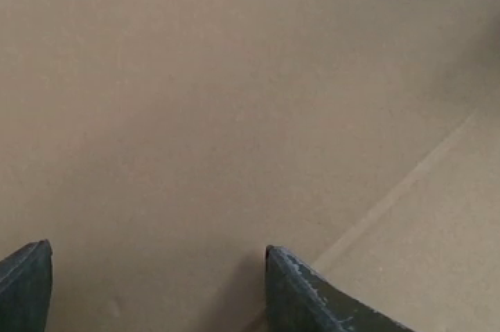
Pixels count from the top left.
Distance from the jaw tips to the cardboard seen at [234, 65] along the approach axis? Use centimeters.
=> 7.3 cm.
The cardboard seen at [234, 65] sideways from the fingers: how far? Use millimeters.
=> 26 mm right.
